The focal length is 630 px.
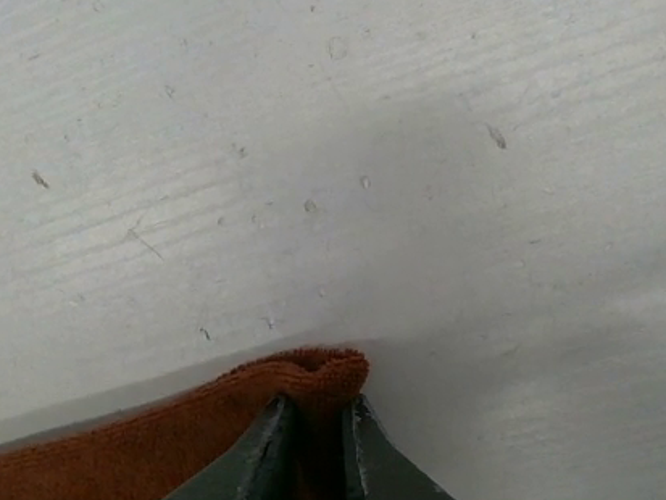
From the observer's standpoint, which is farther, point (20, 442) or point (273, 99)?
point (20, 442)

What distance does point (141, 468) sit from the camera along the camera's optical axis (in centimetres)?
16.0

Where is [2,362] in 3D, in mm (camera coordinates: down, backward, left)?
(29, -162, 85)

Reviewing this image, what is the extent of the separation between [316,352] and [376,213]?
0.035 metres

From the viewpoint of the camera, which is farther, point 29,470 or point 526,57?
point 29,470

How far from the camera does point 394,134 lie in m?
0.140

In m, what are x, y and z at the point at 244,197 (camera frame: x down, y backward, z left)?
(-0.012, -0.147, 0.020)

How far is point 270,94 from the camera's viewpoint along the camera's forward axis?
0.143 m

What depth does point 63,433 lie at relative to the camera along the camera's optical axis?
162 millimetres

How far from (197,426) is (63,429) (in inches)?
1.47

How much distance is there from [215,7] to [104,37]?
2.7 cm

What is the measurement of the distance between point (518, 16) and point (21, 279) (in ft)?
0.430

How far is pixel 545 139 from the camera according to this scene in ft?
0.443

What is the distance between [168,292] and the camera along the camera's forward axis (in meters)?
0.153

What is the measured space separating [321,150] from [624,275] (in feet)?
0.238

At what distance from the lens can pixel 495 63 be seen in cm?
13.5

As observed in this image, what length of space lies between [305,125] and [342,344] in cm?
5.1

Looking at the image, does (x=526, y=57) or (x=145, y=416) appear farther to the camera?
(x=145, y=416)

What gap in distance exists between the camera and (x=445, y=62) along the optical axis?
13.6cm

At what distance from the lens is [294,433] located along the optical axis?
0.124 meters

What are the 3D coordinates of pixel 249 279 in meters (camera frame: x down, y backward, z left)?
(0.007, -0.149, 0.020)
